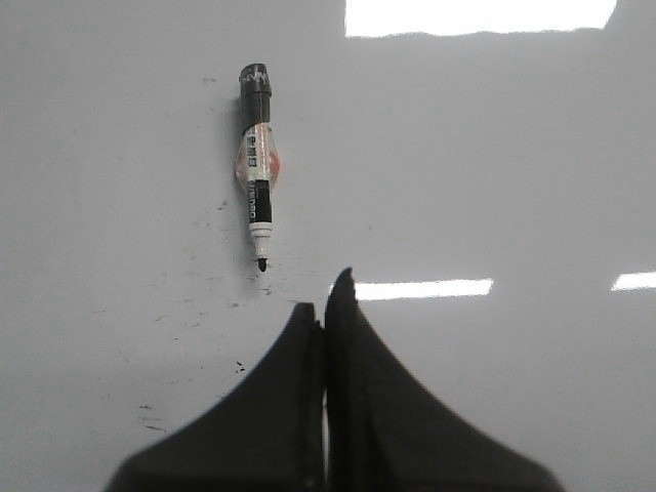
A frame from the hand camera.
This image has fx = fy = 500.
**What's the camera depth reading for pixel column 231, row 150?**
351 millimeters

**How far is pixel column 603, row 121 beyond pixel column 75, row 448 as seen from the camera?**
66 millimeters

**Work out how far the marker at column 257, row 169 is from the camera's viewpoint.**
323 millimeters

